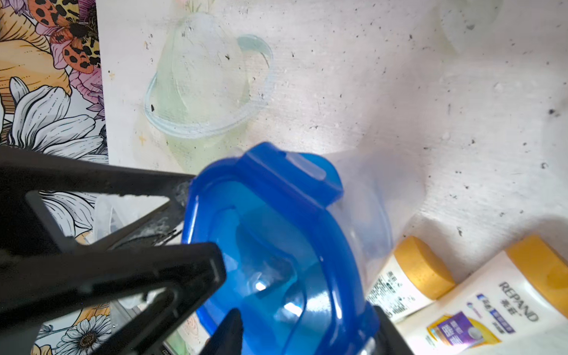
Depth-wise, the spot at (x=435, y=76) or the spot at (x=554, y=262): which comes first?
the spot at (x=554, y=262)

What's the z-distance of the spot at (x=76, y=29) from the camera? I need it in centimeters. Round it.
53 centimetres

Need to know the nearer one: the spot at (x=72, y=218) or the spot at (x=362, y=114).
the spot at (x=362, y=114)

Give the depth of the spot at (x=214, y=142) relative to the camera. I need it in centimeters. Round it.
34 centimetres

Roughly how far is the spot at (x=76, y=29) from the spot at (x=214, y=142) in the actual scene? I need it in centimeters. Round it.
43 centimetres

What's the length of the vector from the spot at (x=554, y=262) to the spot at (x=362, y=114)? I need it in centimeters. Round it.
15 centimetres

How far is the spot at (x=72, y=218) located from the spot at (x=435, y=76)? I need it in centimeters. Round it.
74 centimetres

